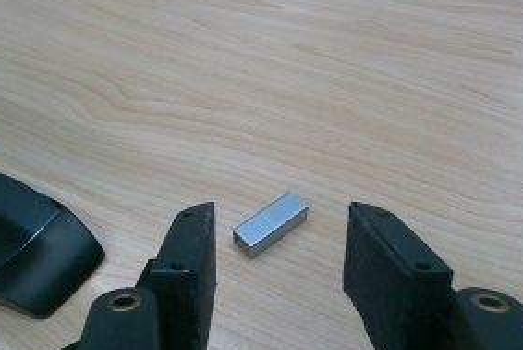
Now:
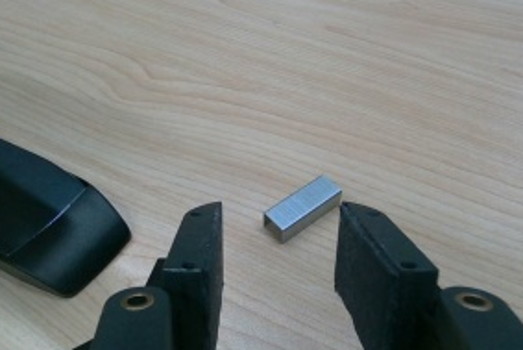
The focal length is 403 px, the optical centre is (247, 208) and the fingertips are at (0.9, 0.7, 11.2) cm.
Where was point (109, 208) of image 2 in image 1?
[83, 228]
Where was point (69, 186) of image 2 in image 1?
[43, 207]
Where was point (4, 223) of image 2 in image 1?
out of view
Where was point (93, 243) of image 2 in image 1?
[67, 263]
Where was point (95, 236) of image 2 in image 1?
[68, 256]
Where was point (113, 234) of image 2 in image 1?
[87, 254]
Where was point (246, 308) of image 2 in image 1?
[217, 323]
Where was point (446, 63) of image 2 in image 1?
[409, 80]
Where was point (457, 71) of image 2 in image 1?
[419, 87]
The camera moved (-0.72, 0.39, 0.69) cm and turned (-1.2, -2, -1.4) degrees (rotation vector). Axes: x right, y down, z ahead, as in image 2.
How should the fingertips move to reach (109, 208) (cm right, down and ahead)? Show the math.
In image 1: (83, 228)
Lens distortion: small, but there's too little parallax to triangulate reliably
Depth by eye: about 17.2 cm
Right of the camera = (x - centre x) * depth / focal length = (109 - 247) * 17.2 / 403 = -5.9 cm
Down from the camera = (y - centre y) * depth / focal length = (208 - 208) * 17.2 / 403 = 0.0 cm
Offset = (right, down, depth) - fingertips = (-5.9, 0.0, 17.2) - (0.9, 0.7, 11.2) = (-6.8, -0.7, 6.0) cm
Between the fingers? no
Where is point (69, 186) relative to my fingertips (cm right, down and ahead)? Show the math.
In image 1: (43, 207)
Lens distortion: small
Corrected for the turn = (43, 207) rotated by (1.2, 2, 1.4) degrees = (60, 194)
Parallax in x = 60 - 69 = -9 px, too small to triangulate
Depth by eye: about 17.7 cm
Right of the camera = (x - centre x) * depth / focal length = (69 - 247) * 17.7 / 403 = -7.8 cm
Down from the camera = (y - centre y) * depth / focal length = (186 - 208) * 17.7 / 403 = -1.0 cm
Offset = (right, down, depth) - fingertips = (-7.8, -1.0, 17.7) - (0.9, 0.7, 11.2) = (-8.7, -1.7, 6.5) cm
Between the fingers? no
